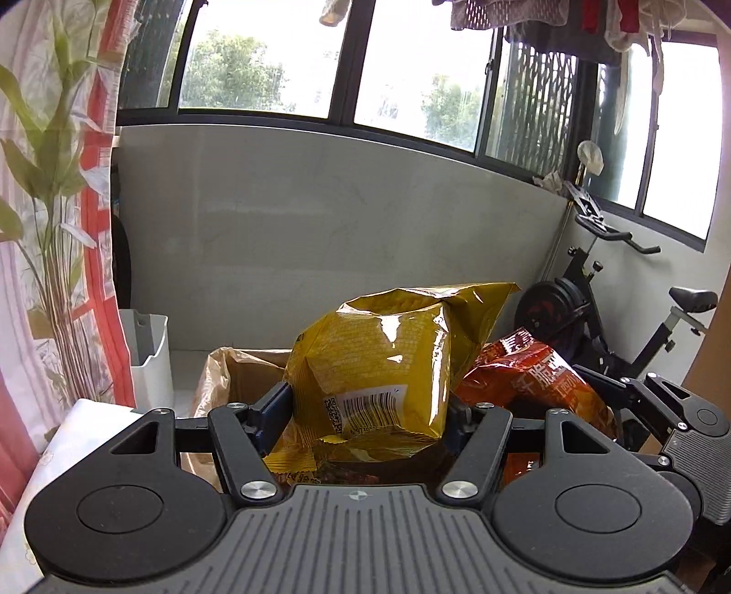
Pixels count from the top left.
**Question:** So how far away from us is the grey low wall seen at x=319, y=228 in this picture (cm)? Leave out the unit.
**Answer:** 138.5

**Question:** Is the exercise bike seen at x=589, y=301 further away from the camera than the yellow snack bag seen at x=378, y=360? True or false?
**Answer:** True

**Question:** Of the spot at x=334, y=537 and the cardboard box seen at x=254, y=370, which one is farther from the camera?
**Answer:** cardboard box seen at x=254, y=370

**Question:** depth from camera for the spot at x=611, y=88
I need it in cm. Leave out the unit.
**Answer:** 138.3

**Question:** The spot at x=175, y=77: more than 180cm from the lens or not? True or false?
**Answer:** False

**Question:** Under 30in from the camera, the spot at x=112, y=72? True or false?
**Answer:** True

